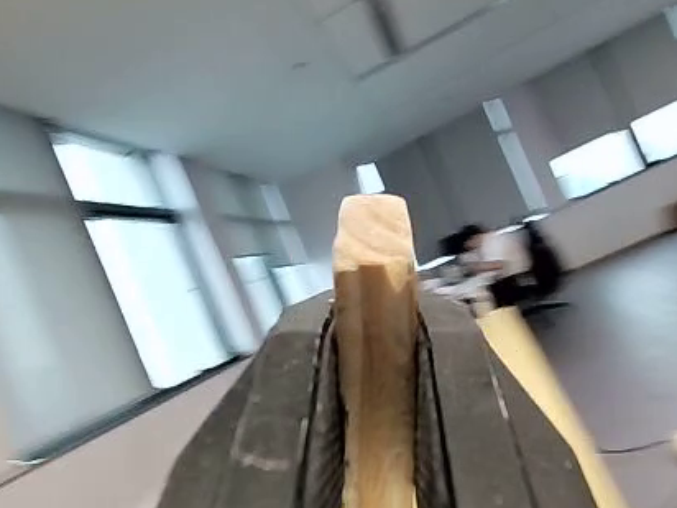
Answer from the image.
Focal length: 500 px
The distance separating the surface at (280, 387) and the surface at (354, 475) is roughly 3 centimeters.
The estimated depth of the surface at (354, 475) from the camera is 9 centimeters.
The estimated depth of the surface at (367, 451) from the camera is 9 centimeters.
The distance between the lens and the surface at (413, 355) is 8 centimeters.
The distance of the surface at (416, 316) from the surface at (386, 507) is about 4 centimeters.
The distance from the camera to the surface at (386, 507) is 9 centimeters.
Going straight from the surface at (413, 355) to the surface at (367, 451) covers 2 centimeters.
